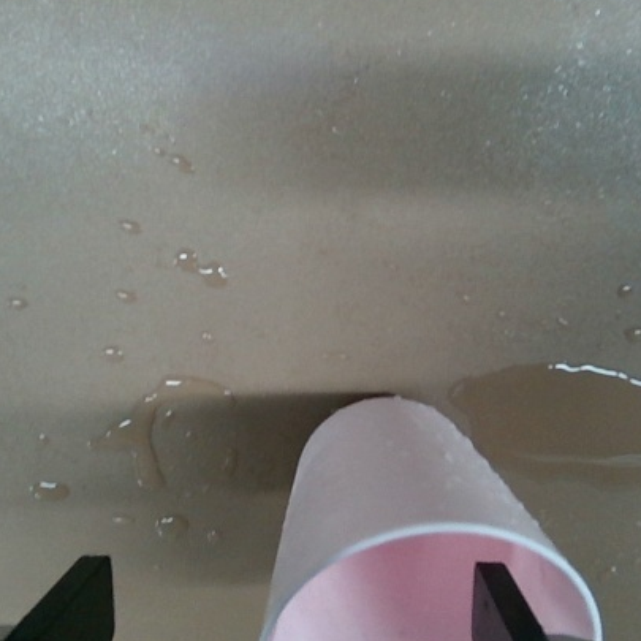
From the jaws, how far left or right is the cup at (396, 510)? From here, 0.9 inches right.
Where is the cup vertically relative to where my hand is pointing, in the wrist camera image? Nudge it 1.4 inches up.
